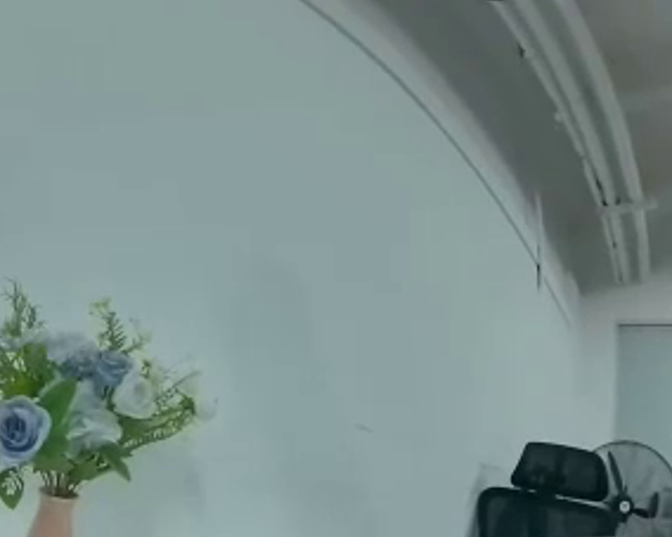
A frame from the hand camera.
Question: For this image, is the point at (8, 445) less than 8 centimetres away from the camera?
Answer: No

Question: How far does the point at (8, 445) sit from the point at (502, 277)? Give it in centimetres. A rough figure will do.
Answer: I get 168 centimetres.

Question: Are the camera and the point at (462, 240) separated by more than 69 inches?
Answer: No

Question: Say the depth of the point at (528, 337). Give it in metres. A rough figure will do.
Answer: Somewhere near 1.72 metres.

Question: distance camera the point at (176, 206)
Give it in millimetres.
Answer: It's roughly 571 millimetres from the lens.

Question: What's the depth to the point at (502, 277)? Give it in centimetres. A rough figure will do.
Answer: Somewhere near 156 centimetres.

